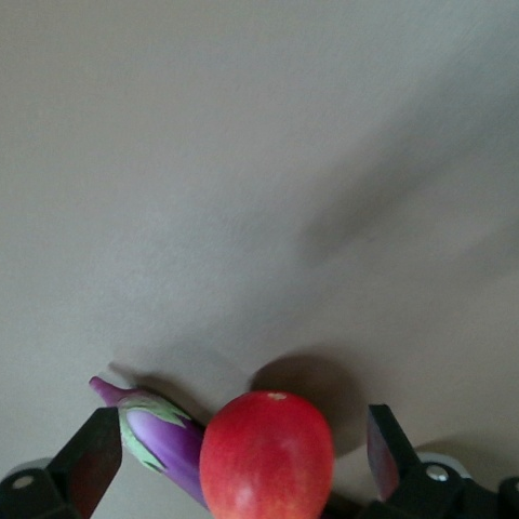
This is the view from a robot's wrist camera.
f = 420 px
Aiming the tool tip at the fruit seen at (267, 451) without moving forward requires 0.9 cm to the right and 3.6 cm down.
